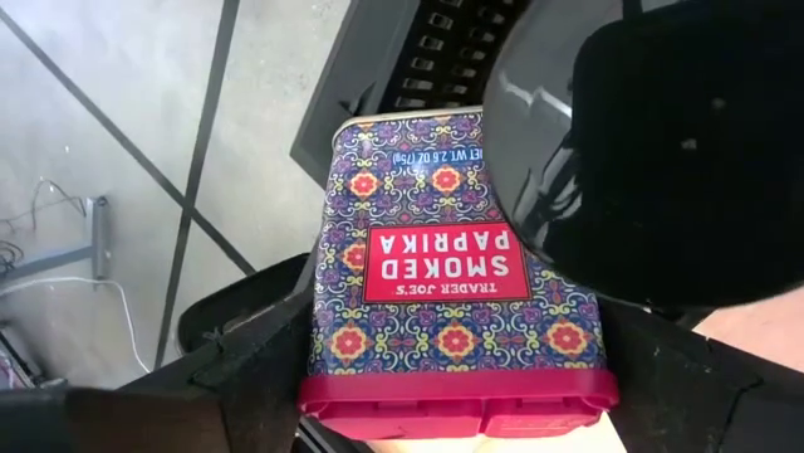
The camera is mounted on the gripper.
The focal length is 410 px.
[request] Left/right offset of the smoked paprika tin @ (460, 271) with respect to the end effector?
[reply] right: 0.2 cm
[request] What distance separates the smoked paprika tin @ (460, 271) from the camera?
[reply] around 9.1 cm
